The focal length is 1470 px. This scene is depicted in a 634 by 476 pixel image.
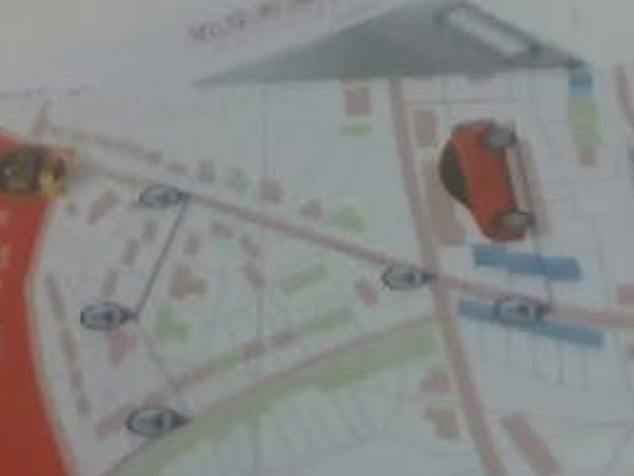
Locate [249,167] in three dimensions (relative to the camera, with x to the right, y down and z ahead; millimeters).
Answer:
(-19, -19, 410)

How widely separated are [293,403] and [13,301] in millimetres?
79

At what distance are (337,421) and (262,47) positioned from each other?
0.749 feet

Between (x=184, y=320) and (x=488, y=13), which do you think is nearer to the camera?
(x=184, y=320)

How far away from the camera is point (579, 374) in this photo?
0.330 m

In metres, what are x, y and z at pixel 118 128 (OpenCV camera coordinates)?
(-0.057, -0.032, 0.428)

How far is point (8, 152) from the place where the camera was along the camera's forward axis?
418 mm

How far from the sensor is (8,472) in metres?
0.306

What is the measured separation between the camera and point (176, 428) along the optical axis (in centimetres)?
31.7

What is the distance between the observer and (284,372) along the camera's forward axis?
0.333 m

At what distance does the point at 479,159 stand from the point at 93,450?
0.151 m

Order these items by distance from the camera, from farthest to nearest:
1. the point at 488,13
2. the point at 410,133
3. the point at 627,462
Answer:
the point at 488,13
the point at 410,133
the point at 627,462

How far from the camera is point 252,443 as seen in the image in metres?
0.313

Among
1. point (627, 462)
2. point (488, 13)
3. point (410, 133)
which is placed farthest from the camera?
point (488, 13)

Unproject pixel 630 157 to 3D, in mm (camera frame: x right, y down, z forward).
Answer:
(85, -22, 409)

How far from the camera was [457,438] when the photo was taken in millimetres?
314

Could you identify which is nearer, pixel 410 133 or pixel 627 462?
pixel 627 462

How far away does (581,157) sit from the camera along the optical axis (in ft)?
1.345

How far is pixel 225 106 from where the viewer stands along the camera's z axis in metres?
0.439

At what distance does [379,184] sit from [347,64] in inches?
4.49

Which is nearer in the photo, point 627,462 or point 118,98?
point 627,462

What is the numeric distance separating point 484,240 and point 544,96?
0.263 feet

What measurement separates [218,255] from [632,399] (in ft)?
0.365
